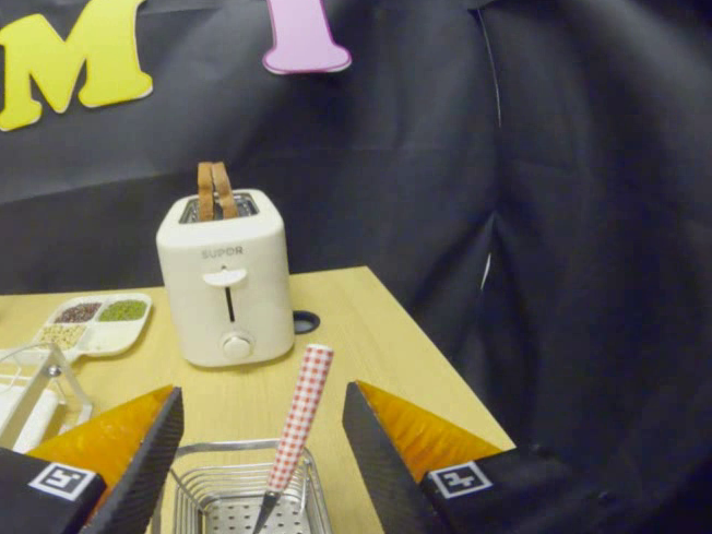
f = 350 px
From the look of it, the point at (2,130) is 35.5 centimeters from the camera.
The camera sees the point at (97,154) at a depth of 46.4 centimeters.
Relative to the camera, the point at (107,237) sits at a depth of 52.6 centimeters.
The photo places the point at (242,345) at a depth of 31.3 centimeters.
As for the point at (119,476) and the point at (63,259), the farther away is the point at (63,259).
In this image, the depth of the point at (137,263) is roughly 56.5 centimeters.
